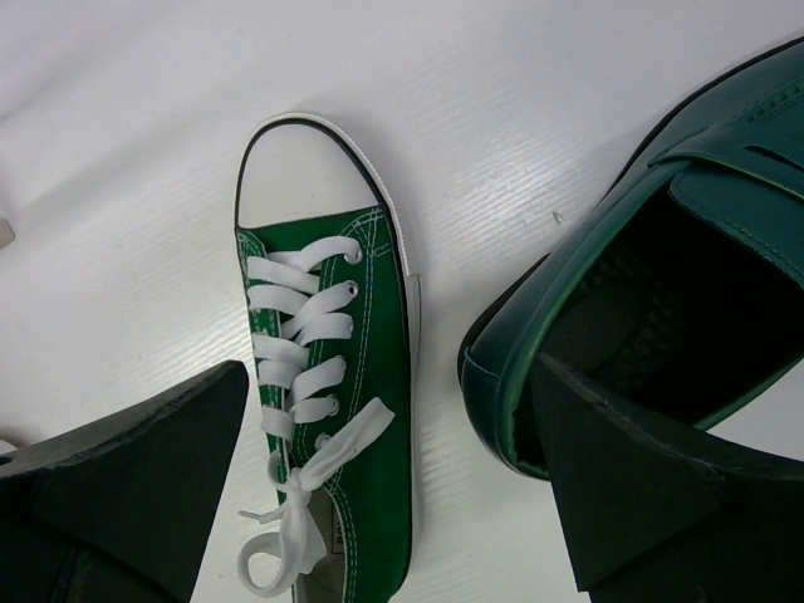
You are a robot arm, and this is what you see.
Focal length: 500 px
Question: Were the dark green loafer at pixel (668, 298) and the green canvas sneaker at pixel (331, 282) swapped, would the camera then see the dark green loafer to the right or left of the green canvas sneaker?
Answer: left

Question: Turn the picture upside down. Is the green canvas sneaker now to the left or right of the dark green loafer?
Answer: right

